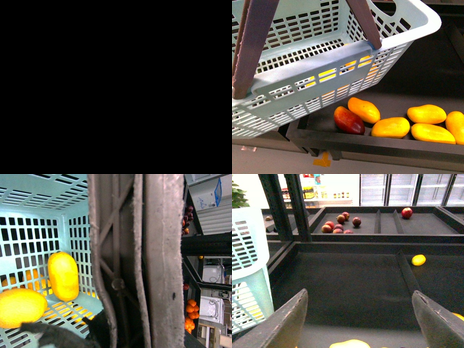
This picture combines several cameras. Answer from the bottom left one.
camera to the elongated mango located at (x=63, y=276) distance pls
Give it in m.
0.296
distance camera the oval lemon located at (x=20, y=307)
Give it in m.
0.233
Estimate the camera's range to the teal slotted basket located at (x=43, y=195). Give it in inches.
8.5
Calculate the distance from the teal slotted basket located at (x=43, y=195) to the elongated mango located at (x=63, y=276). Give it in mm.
152
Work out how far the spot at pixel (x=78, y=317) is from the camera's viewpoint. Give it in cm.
27.6
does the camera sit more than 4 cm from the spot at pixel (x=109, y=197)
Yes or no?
yes
